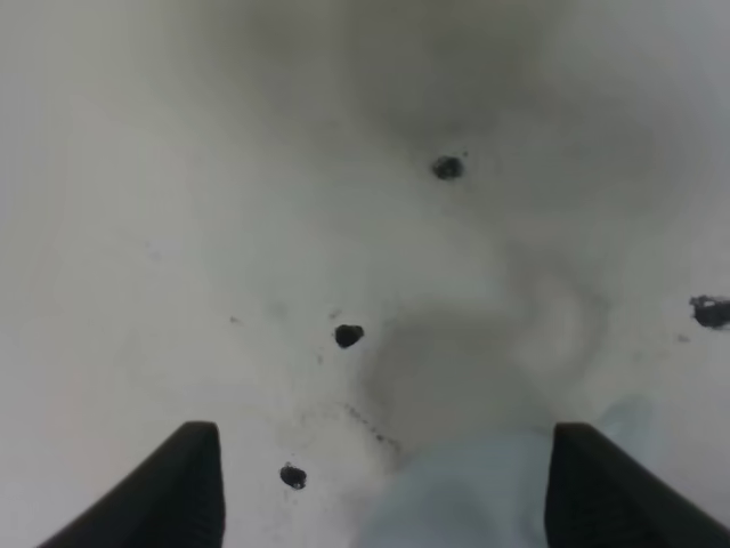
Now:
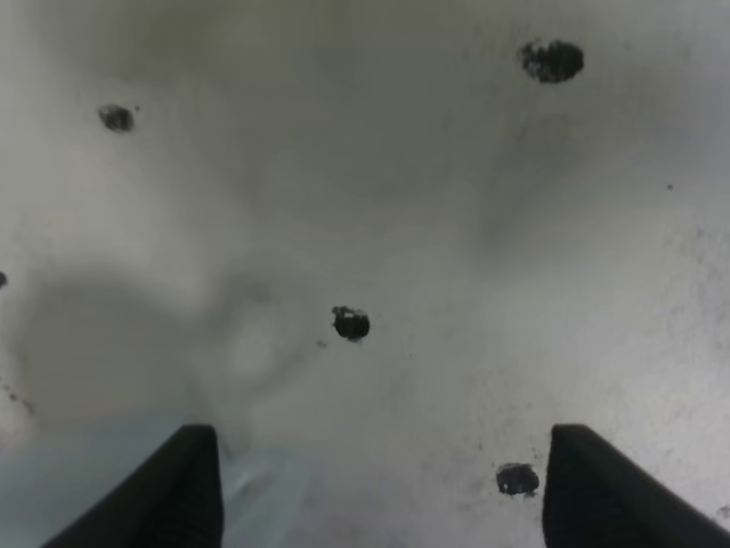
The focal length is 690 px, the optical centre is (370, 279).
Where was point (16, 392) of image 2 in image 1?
[381, 432]
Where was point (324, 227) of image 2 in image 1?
[668, 222]
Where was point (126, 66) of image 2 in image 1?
[451, 120]
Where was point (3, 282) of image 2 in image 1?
[361, 334]
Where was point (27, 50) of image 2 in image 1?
[363, 129]
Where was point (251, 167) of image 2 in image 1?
[582, 180]
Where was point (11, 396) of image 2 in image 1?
[378, 437]
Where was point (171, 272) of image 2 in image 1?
[514, 296]
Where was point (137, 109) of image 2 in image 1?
[465, 154]
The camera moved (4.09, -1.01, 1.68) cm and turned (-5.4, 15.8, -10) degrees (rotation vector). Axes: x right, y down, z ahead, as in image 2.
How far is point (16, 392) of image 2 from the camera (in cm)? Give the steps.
Match in image 1: (381, 432)
Lens distortion: small
Corrected for the turn = (381, 432) rotated by (5.4, -15.8, 10) degrees = (167, 352)
Disparity in x = 167 - 16 = 151 px
Pixels from centre = 167 - 370 = -203 px
Depth = (focal length * move right - pixels from centre * move ahead) / disparity = (690 * 4.09 - (-203) * 1.68) / 151 = (2822.1 - (-341.04)) / 151 = 3163.14 / 151 = 20.9 cm
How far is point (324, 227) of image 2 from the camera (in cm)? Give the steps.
Match in image 1: (668, 222)
Lens distortion: small
Corrected for the turn = (668, 222) rotated by (5.4, -15.8, 10) degrees = (474, 196)
Disparity in x = 474 - 324 = 150 px
Pixels from centre = 474 - 370 = 104 px
Depth = (focal length * move right - pixels from centre * move ahead) / disparity = (690 * 4.09 - 104 * 1.68) / 150 = (2822.1 - 174.72) / 150 = 2647.38 / 150 = 17.6 cm
